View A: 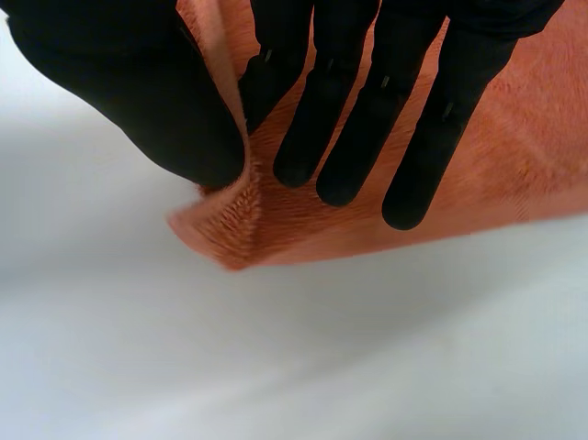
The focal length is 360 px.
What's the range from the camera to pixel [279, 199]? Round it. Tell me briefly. 18 cm or so.
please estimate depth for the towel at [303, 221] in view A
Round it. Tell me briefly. 17 cm.
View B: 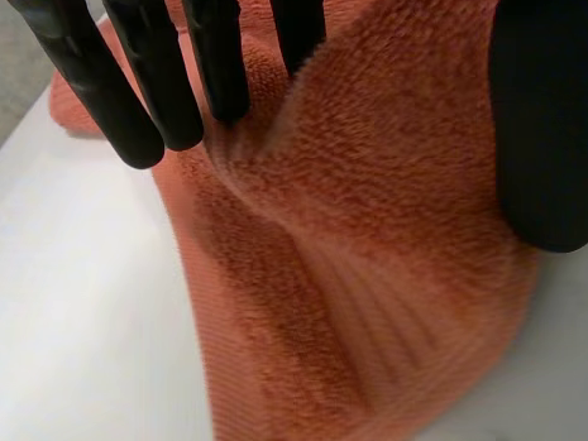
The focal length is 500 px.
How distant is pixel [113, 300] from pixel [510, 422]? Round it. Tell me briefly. About 17 cm.
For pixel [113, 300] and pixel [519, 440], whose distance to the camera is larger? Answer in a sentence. Pixel [113, 300] is deeper.
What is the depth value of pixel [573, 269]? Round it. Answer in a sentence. The depth is 10 cm.
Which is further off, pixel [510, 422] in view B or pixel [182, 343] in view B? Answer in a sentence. Pixel [182, 343] in view B, it's more distant.
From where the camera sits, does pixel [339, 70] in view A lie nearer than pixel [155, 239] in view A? yes
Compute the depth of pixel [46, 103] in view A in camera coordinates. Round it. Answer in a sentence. The camera is 18 cm from pixel [46, 103] in view A.
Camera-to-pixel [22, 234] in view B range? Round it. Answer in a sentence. I'd estimate 33 cm.
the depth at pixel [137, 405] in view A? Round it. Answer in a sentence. I'd estimate 16 cm.
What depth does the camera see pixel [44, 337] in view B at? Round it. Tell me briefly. Depth: 23 cm.
